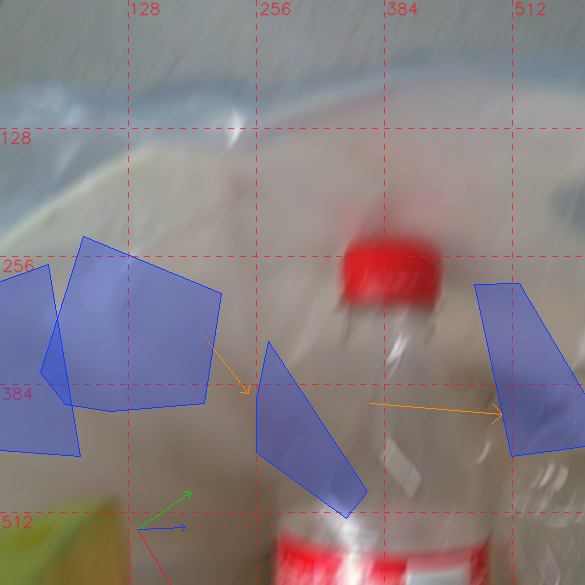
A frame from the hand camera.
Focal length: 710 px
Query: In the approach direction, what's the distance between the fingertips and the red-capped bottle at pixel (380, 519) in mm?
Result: 71
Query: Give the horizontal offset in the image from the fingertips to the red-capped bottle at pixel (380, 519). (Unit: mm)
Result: right 7
